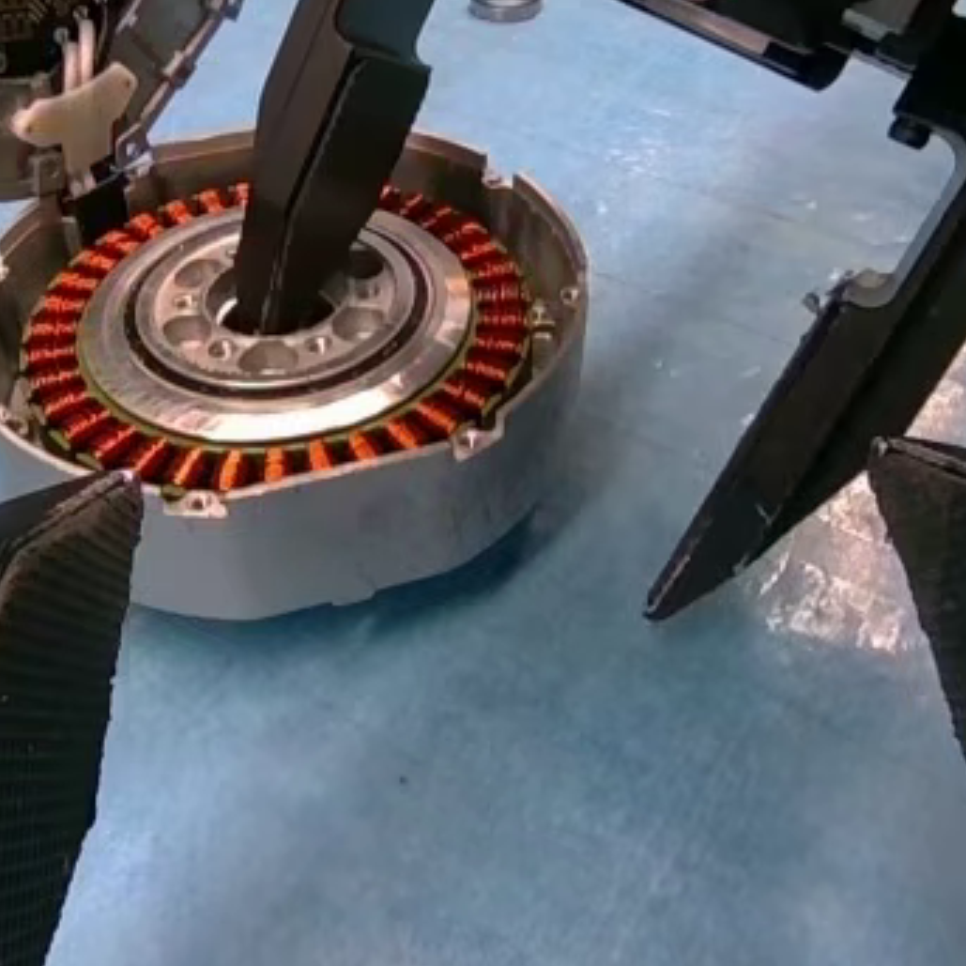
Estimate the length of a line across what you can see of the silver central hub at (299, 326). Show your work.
True size ≈ 5.5 cm
Edges: (83, 326), (468, 326)
Size in pixels = 468 − 83 = 385 px
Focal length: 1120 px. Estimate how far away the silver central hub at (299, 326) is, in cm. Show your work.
Depth = focal length × true size / size in pixels = 1120 × 5.5 / 385 = 16.0 cm
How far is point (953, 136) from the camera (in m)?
0.13
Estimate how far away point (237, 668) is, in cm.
15.0
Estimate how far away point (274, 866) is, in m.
0.13
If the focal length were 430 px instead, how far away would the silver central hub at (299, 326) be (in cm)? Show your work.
Depth = focal length × true size / size in pixels = 430 × 5.5 / 385 = 6.1 cm
